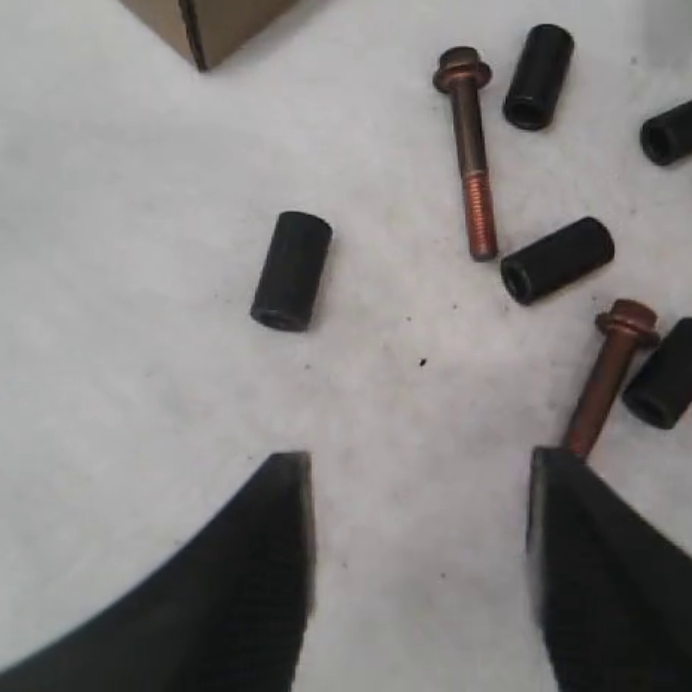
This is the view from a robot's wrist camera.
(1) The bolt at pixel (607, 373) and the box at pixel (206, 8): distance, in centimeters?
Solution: Around 16 cm.
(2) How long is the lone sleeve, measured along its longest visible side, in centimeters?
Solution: Around 4 cm.
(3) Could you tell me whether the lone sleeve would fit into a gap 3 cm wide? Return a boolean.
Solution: True
